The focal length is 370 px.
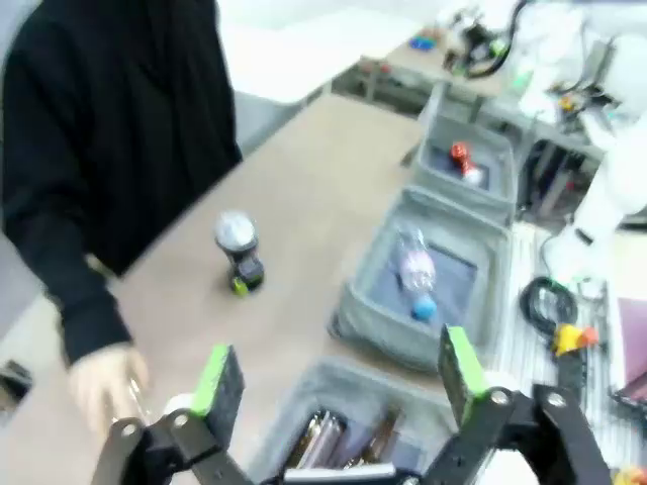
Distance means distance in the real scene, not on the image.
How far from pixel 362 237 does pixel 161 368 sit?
40.7cm

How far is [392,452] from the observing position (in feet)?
1.36

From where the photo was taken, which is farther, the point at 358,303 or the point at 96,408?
the point at 358,303

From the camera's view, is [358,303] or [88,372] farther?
[358,303]

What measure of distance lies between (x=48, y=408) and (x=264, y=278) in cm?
40.4

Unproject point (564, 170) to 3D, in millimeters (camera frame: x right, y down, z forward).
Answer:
(1310, -426, 1673)

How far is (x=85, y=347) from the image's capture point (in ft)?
1.10

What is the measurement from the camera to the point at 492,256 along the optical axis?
0.62 m

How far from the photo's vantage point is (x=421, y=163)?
695 mm

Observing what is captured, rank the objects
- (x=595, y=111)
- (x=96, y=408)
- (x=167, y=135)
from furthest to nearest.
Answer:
(x=595, y=111) → (x=167, y=135) → (x=96, y=408)

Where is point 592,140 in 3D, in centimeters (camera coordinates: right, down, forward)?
(137.7, -55.0, 146.7)

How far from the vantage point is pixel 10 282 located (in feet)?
4.33

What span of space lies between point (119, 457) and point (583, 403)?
0.72 metres

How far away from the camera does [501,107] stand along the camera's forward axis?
1.64m

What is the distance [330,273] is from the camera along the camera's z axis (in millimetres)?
605

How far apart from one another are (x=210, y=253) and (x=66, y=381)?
32.2cm

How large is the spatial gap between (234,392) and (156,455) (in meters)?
0.05

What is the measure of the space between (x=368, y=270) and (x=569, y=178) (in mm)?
1728

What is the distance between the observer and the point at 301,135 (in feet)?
2.88

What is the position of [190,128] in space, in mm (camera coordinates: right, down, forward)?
(-242, -216, 611)

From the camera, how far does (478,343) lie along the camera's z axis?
50.2cm

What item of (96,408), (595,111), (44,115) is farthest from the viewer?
(595,111)
